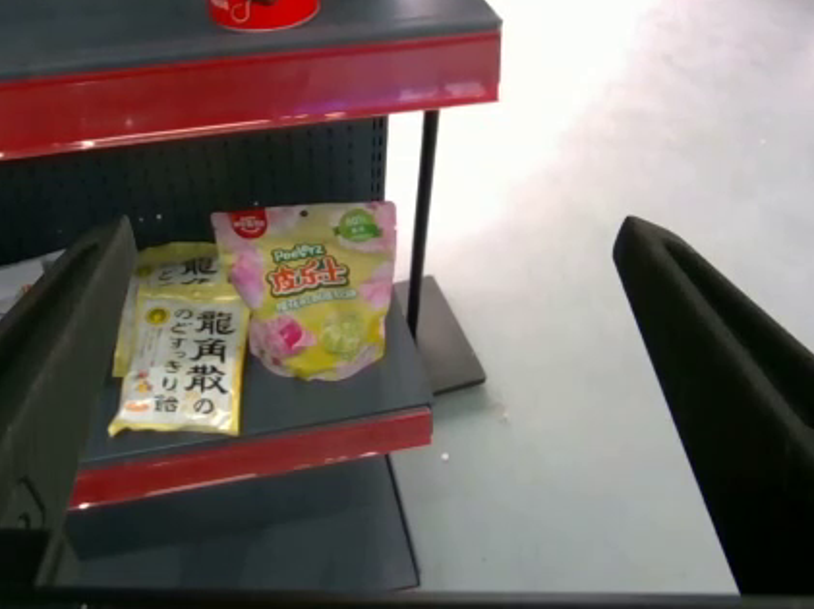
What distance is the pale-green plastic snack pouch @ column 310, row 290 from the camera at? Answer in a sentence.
Relative to the camera, the pale-green plastic snack pouch @ column 310, row 290 sits at a depth of 64.3 cm.
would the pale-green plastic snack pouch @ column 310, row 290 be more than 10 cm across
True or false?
True
